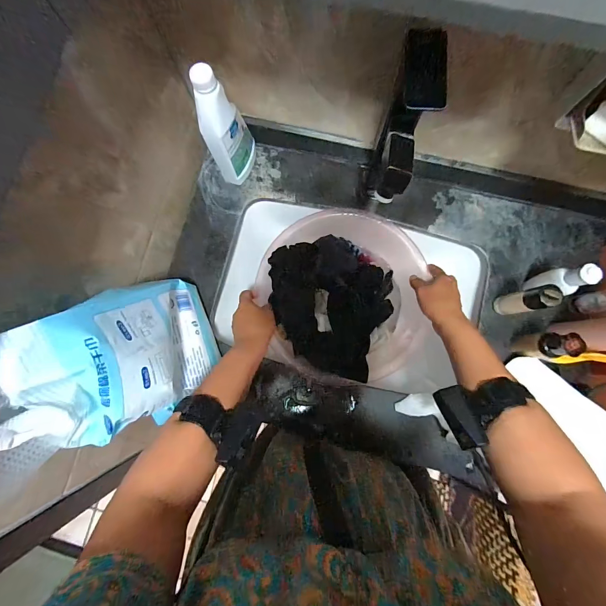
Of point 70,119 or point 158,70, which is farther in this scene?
point 158,70

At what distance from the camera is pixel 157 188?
0.538m

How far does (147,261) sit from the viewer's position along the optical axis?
1.814ft

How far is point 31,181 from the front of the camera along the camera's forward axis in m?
0.318

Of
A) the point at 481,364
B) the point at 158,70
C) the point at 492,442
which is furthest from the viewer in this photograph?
the point at 158,70

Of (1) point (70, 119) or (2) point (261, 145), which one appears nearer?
(1) point (70, 119)

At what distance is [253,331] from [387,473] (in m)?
0.269

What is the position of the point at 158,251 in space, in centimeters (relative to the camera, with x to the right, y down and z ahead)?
(-26.8, -9.5, 58.0)

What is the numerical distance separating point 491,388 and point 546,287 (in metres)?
0.190

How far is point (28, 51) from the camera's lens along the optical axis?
12.14 inches

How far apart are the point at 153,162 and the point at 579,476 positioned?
67.4 cm

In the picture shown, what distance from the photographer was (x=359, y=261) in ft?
2.055

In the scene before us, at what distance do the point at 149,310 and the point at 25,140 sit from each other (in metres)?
0.216

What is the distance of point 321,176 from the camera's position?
59.5cm

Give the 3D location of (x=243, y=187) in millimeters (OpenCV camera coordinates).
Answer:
(-116, -226, 610)

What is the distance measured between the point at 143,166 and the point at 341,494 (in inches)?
21.12

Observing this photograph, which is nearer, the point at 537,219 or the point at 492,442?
the point at 492,442

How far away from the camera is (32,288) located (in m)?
0.336

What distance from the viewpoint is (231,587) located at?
0.229 metres

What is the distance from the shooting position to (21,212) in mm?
310

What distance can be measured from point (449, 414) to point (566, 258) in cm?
41.0

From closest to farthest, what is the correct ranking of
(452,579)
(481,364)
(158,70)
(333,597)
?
(333,597), (452,579), (481,364), (158,70)

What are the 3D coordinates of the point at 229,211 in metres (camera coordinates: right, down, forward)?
(-0.144, -0.180, 0.616)
